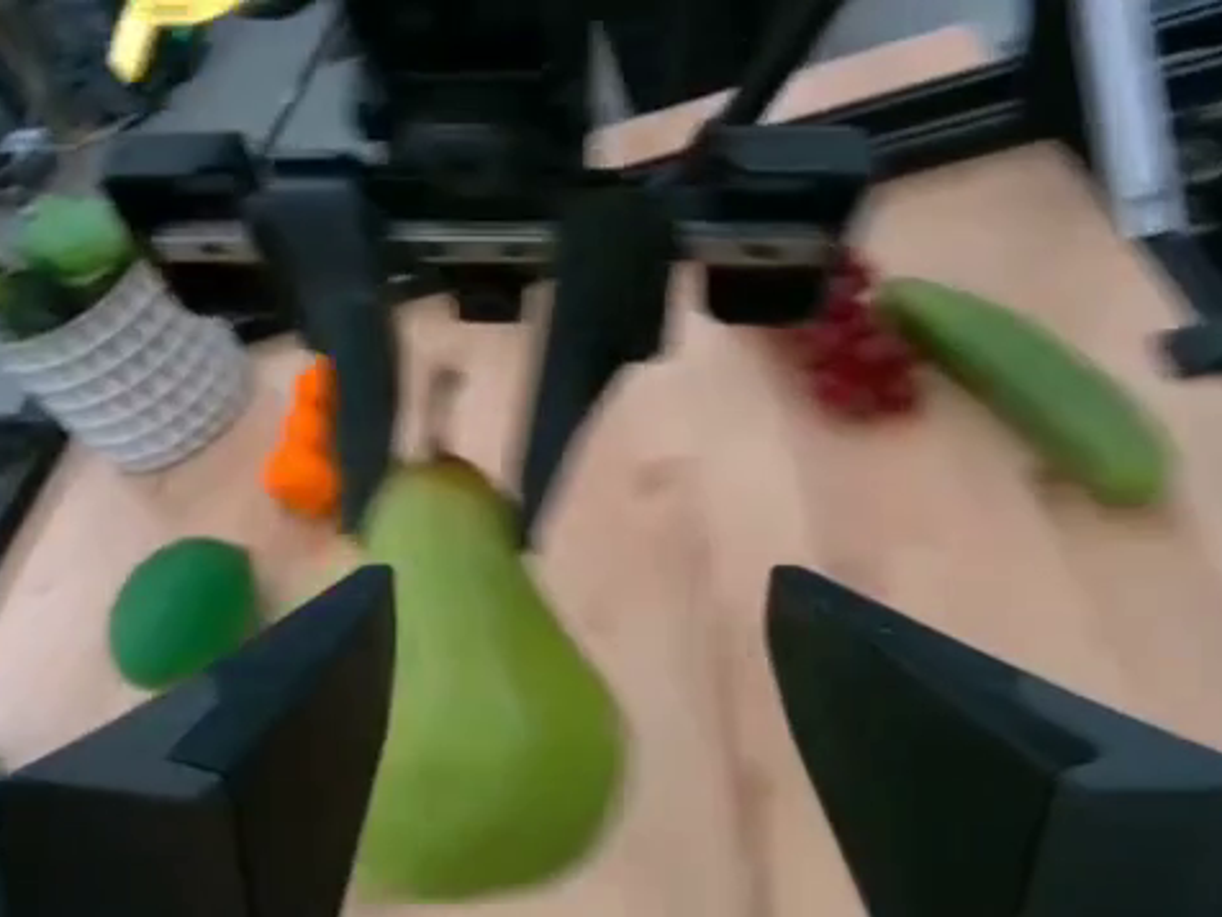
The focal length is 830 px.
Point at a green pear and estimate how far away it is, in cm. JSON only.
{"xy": [504, 753], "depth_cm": 14.0}
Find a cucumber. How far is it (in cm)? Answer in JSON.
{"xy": [1051, 394], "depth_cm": 35.0}
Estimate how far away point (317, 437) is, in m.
0.498
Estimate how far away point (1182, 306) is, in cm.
39.4
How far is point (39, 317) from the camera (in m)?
0.512
